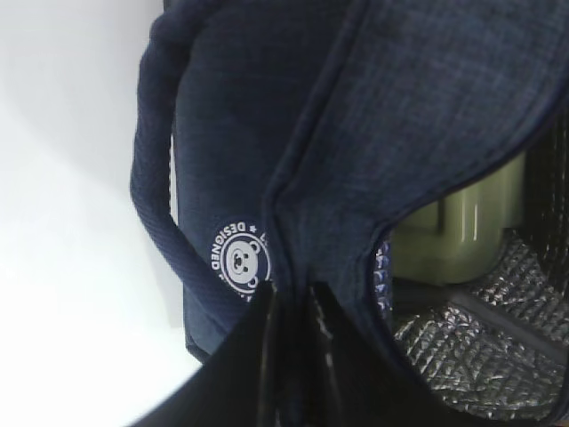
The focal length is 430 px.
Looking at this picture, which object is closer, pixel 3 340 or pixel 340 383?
pixel 340 383

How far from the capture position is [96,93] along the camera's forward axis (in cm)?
18.1

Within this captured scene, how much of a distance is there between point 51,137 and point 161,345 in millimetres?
106

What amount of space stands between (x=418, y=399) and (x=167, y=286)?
15.8 centimetres

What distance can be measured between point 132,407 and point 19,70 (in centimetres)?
15.8

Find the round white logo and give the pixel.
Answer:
(240, 258)

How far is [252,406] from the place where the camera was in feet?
0.22

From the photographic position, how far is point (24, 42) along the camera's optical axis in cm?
16.8

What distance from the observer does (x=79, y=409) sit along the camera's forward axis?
20.3cm

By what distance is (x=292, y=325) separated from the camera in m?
0.10

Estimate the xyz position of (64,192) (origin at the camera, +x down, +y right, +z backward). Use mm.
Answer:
(-3, -93, -184)

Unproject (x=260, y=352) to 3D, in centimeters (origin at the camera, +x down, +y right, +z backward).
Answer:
(2.9, -0.5, -8.2)

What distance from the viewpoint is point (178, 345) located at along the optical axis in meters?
0.21

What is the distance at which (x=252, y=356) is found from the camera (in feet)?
0.26

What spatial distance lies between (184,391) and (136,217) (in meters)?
0.14

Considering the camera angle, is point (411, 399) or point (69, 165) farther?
point (69, 165)

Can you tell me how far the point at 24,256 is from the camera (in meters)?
0.18

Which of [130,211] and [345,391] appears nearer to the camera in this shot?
[345,391]
